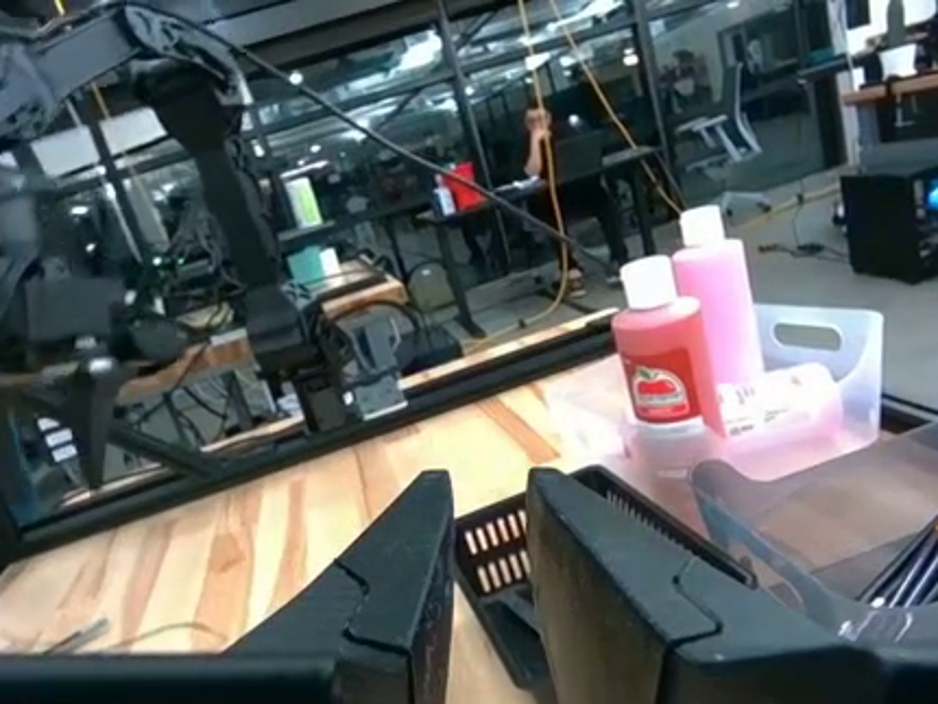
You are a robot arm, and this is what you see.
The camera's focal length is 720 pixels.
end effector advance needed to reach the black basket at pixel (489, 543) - 268 millimetres
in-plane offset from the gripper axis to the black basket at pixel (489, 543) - 22 millimetres right, then 176 millimetres down
